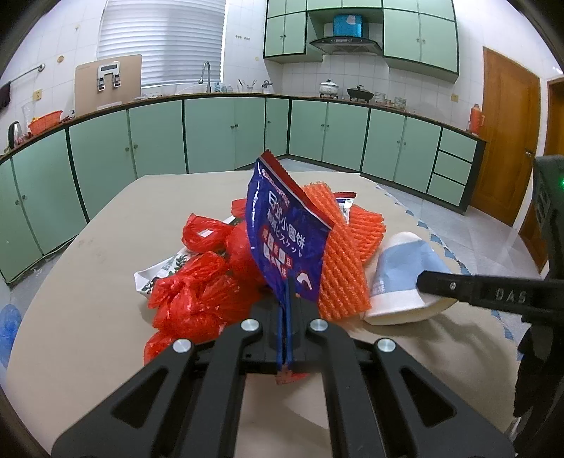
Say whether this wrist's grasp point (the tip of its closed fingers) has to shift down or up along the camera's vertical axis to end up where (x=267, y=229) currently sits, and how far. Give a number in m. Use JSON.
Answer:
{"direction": "up", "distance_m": 0.036}

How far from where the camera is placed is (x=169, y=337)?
103mm

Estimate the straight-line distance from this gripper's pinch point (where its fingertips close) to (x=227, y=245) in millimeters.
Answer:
55

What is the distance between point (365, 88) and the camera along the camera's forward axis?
205.1 centimetres

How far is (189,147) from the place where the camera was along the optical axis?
1467 mm

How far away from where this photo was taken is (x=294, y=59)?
2178 millimetres

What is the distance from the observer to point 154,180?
424 mm

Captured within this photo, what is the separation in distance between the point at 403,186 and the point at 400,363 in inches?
86.91

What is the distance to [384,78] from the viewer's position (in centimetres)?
186.5

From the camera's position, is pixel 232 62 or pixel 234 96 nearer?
pixel 234 96

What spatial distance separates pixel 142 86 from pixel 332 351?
2173mm

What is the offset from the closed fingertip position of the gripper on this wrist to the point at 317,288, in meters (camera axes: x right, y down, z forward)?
(0.024, 0.005, 0.013)

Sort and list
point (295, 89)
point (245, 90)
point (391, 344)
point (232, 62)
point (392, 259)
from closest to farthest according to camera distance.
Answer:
point (391, 344) → point (392, 259) → point (232, 62) → point (245, 90) → point (295, 89)

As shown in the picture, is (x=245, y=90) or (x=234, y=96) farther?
(x=245, y=90)

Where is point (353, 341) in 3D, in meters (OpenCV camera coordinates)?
(0.026, 0.041, 0.070)

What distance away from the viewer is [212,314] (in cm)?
11.9

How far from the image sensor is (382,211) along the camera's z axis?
328 mm

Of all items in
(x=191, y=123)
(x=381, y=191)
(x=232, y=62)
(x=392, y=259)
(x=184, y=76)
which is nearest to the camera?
(x=392, y=259)

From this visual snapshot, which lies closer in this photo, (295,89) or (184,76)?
(184,76)

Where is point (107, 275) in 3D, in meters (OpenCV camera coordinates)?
(-0.199, 0.050, 0.181)

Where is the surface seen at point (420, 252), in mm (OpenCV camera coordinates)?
(123, 19, 168)

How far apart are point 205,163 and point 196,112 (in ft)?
1.44

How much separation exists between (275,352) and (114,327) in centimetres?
16.6

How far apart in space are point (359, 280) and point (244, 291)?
0.09 m

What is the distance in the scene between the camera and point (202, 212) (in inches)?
11.93

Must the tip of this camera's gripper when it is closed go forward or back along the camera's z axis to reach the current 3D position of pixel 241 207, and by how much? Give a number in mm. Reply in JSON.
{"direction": "forward", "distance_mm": 58}

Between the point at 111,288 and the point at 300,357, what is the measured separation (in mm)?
213
